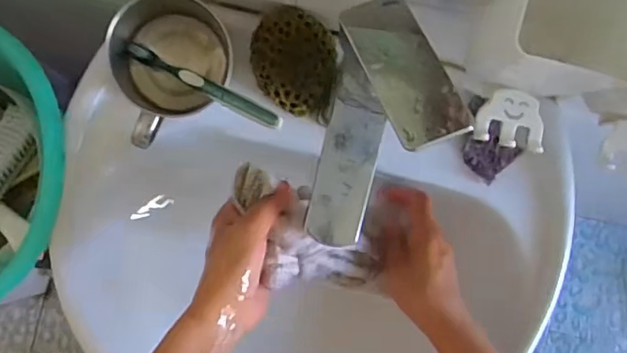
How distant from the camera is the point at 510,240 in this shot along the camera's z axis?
0.517 metres

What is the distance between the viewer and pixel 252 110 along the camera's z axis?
15.29 inches

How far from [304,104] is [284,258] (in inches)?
5.82

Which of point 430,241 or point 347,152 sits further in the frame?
point 430,241

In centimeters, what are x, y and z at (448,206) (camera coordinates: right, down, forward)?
(13.4, 3.0, 52.5)

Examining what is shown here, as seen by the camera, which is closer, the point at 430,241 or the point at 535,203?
the point at 430,241

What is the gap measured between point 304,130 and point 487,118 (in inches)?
7.94

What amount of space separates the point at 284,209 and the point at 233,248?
0.055m

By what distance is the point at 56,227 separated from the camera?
476 mm

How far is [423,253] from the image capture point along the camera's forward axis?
18.03 inches

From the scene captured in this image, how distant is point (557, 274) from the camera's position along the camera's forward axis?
1.680 ft

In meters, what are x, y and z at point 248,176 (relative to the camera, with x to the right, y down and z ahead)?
(-0.052, 0.001, 0.434)

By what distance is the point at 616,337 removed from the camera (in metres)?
1.302

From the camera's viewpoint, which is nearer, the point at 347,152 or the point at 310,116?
the point at 347,152

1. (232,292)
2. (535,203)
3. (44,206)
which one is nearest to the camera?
(232,292)

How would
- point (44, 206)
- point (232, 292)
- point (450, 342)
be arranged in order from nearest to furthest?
point (232, 292) < point (450, 342) < point (44, 206)

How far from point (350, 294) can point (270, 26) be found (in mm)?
295

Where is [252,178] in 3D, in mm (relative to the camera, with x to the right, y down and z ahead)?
(-49, 2, 434)

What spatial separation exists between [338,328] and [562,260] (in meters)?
0.241

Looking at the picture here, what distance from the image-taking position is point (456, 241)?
52.3 centimetres

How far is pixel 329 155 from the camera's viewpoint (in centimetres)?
39.9

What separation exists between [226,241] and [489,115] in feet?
0.663

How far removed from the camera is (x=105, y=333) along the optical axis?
19.02 inches
